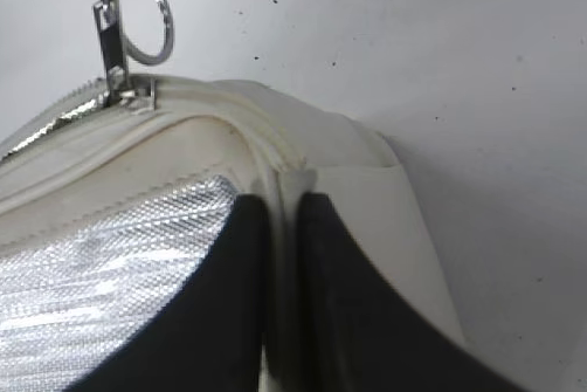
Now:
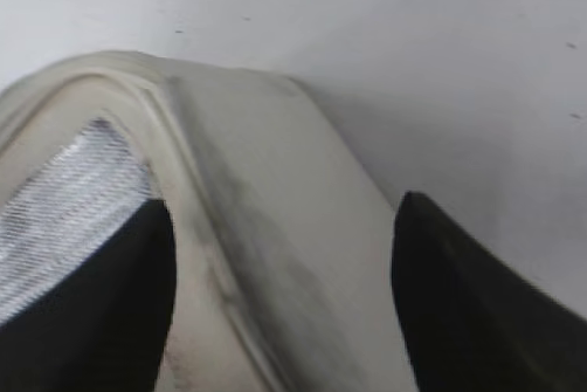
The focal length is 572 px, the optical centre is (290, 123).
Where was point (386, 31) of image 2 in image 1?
[501, 113]
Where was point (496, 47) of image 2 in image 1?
out of view
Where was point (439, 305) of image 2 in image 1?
on the gripper
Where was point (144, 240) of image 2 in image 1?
on the gripper
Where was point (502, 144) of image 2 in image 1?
out of view
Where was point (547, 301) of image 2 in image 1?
on the gripper
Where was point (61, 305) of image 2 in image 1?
on the gripper
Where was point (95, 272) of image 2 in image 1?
on the gripper
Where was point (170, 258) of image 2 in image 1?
on the gripper
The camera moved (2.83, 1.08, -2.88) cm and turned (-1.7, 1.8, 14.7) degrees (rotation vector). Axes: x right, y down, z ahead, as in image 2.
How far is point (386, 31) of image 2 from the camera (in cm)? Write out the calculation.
Same point in image 1: (501, 113)
Lens distortion: small
Corrected for the turn = (501, 113) rotated by (1.7, -1.8, -14.7) degrees = (470, 46)
Shift in x = 470 − 386 = 84 px
Pixels from centre = 470 − 290 = 180 px
Depth = (focal length × move right − pixels from centre × move ahead) ÷ shift = (572 × 2.83 − 180 × (-2.88)) ÷ 84 = (1618.76 − (-518.4)) ÷ 84 = 2137.16 ÷ 84 = 25.4 cm
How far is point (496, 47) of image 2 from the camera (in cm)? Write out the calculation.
Same point in image 1: out of view, so can't triangulate
Estimated depth ≈ 24.4 cm
